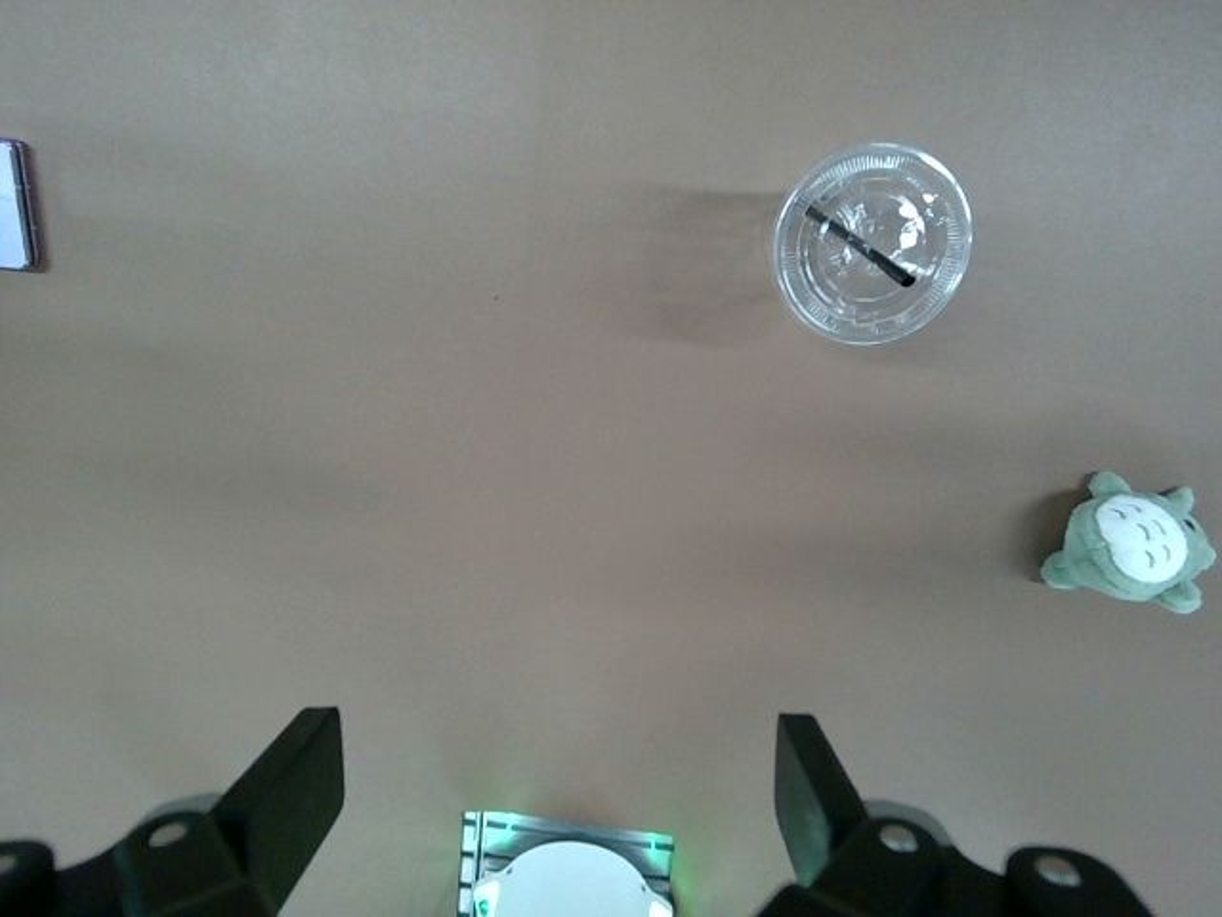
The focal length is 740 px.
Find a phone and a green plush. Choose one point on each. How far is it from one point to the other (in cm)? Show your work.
Phone: pixel (20, 239), depth ≈ 51.6 cm
Green plush: pixel (1135, 545), depth ≈ 49.7 cm
Offset in the image plane ≈ 80.1 cm
Depth offset = 51.6 − 49.7 = 1.9 cm
Distance = √(offset in the image plane² + depth offset²) = √(80.1² + 1.9²) = 80.1 cm
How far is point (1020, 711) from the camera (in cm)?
62.0
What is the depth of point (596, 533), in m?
0.585
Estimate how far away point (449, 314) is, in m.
0.533
